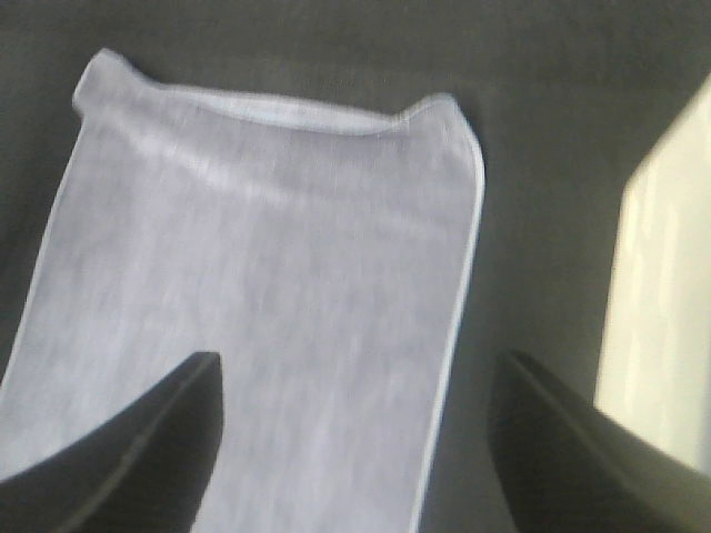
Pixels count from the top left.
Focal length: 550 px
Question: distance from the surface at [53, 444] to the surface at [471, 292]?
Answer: Approximately 326mm

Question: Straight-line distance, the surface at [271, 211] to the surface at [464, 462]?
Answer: Approximately 225mm

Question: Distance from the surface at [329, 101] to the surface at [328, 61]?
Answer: Approximately 33mm

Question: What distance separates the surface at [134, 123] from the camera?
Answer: Approximately 454mm

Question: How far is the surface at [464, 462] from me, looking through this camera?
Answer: Approximately 373mm

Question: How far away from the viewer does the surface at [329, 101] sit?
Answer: Approximately 432mm

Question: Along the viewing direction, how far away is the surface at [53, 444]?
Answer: Approximately 415mm

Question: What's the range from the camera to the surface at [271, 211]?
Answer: Approximately 424mm

